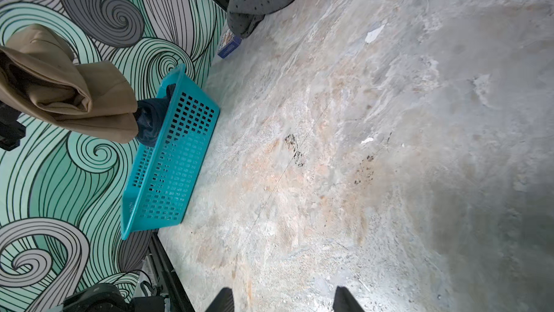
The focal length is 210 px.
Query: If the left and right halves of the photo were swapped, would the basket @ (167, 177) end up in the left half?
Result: no
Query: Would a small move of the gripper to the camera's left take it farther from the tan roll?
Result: no
